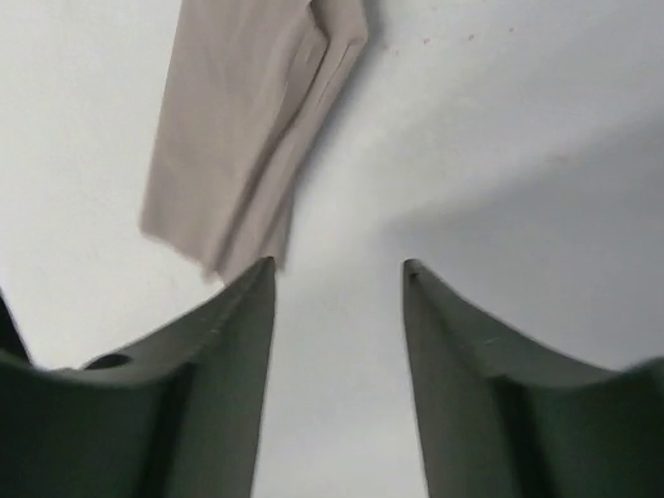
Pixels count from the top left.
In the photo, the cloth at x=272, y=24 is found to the left of the gripper.
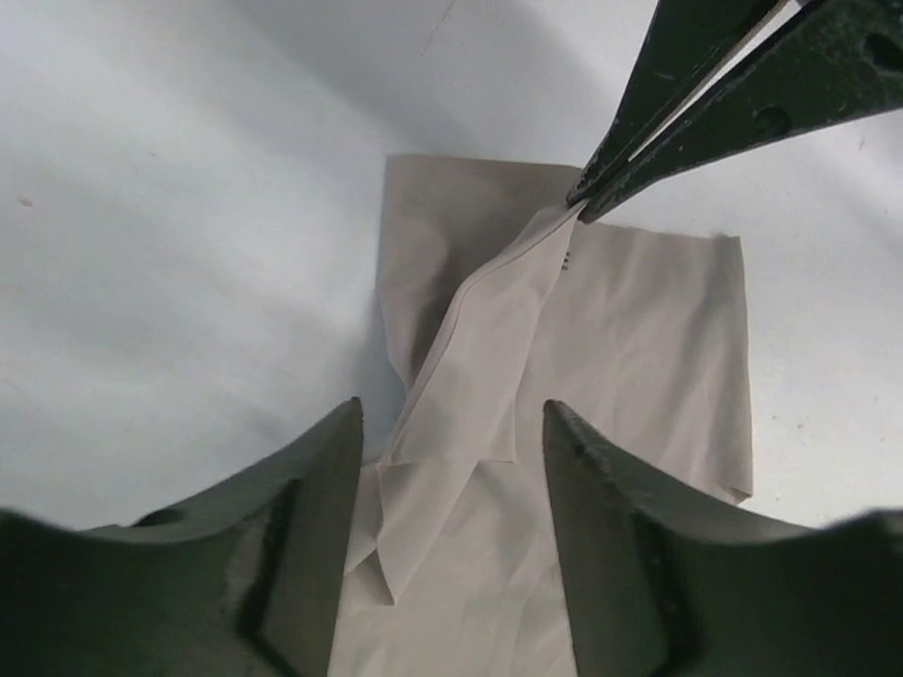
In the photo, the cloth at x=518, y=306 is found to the right of the gripper.
